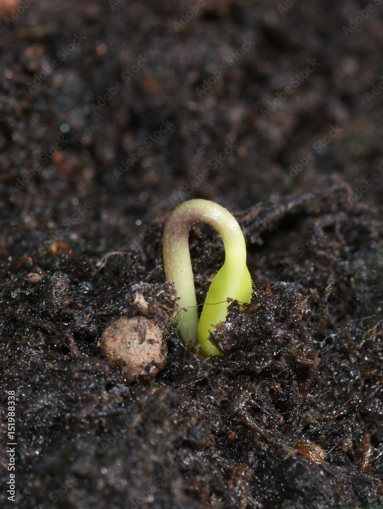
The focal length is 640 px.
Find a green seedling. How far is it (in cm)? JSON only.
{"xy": [221, 282], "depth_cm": 4.1}
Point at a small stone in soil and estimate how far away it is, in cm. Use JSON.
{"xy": [134, 346], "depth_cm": 3.9}
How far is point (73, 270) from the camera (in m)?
0.047
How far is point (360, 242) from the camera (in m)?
0.051
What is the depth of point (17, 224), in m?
0.057
